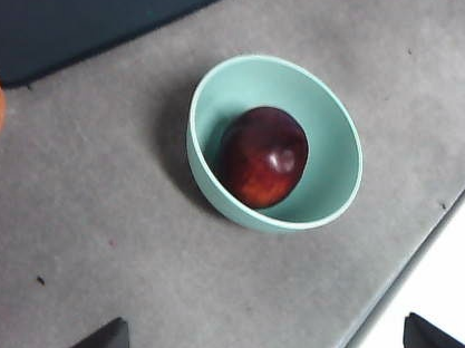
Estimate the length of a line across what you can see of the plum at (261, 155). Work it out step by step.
Real size ≈ 5.4 cm
Edges: (230, 132), (297, 182)
Size in the image = √((297 − 230)² + (182 − 132)²) = 84 px
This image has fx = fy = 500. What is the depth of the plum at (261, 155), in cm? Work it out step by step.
Depth = focal length × real size ÷ size in the image = 500 × 5.4 ÷ 84 = 32.1 cm
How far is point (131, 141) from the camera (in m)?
0.34
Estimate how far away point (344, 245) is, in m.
0.38
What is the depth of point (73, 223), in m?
0.30
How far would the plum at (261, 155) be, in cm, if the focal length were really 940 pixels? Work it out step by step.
Depth = focal length × real size ÷ size in the image = 940 × 5.4 ÷ 84 = 60.4 cm
